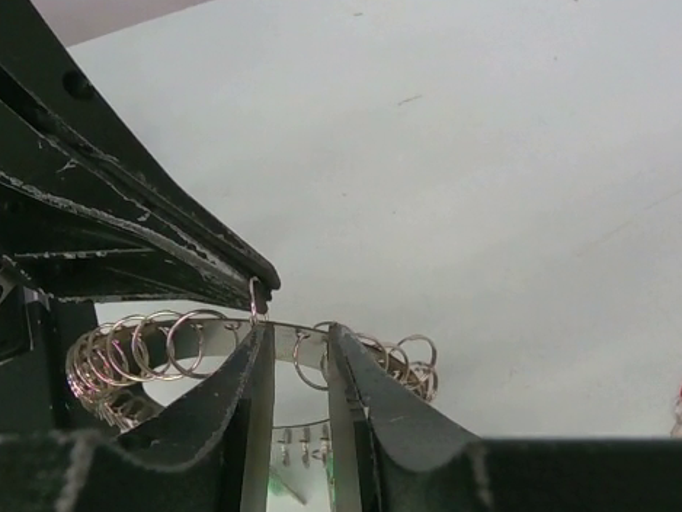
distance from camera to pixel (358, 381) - 10.2 centimeters
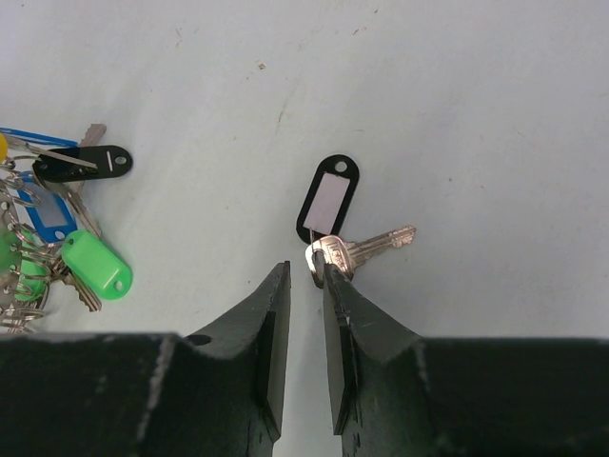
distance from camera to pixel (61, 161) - 21.2 centimeters
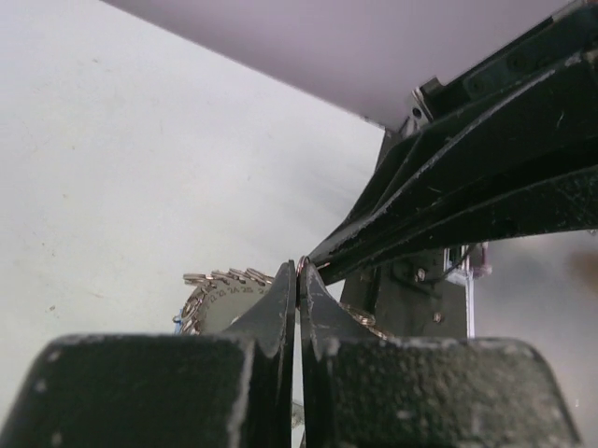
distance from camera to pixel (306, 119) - 62.4 centimeters
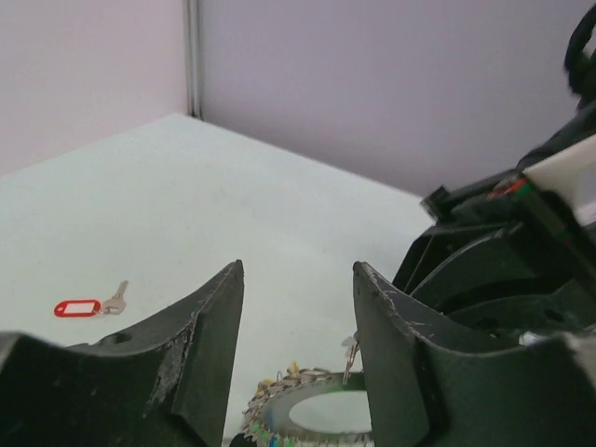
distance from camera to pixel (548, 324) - 15.2 centimeters
